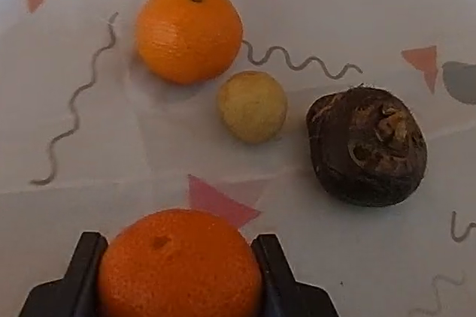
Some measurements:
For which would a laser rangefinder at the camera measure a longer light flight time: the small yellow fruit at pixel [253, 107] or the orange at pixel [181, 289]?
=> the small yellow fruit
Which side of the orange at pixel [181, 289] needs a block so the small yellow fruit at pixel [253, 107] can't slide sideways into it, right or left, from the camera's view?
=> right
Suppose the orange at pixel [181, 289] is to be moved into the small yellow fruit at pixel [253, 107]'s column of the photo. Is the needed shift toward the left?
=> no
